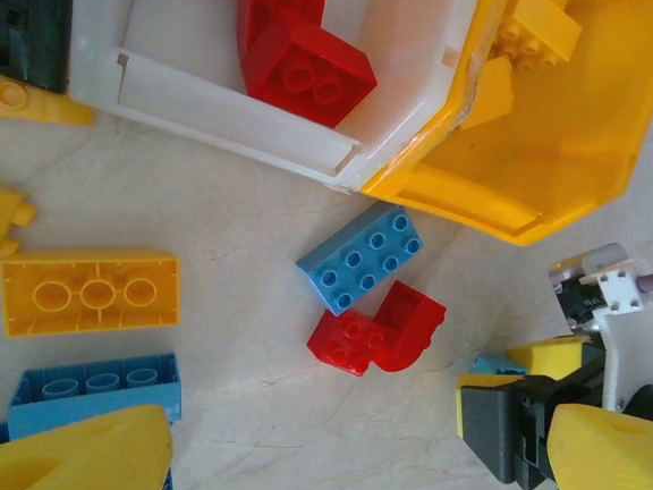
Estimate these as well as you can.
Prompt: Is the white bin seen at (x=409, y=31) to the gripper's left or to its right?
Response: Right.

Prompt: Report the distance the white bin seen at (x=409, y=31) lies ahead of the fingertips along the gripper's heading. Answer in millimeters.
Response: Approximately 134 mm.

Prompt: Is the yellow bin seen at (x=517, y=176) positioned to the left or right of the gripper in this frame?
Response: Right.

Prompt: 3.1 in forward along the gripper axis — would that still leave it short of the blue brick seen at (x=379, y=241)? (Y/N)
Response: Y.

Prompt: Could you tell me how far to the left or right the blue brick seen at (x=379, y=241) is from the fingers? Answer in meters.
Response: Right: 0.01 m.

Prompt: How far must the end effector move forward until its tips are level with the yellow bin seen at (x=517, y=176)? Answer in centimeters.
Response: Approximately 20 cm.

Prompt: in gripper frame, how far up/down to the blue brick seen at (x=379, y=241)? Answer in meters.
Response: Down: 0.02 m.

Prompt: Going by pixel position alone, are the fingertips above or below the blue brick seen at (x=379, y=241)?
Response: Below.

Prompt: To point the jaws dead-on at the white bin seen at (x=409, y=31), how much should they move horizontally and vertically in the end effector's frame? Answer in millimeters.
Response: Right: 21 mm, up: 77 mm.

